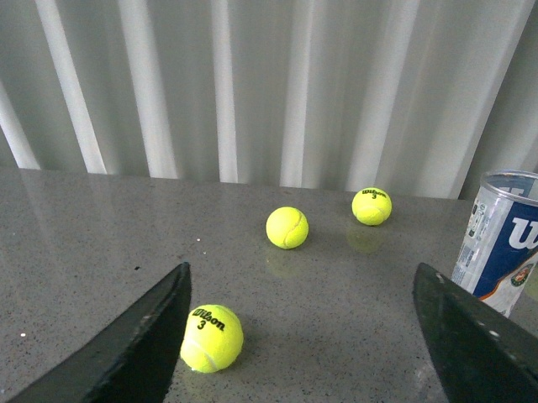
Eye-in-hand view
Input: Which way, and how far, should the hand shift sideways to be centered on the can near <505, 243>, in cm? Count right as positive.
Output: 21.1
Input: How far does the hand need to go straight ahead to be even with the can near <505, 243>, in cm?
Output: 17.2
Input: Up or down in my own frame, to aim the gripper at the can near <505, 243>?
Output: down
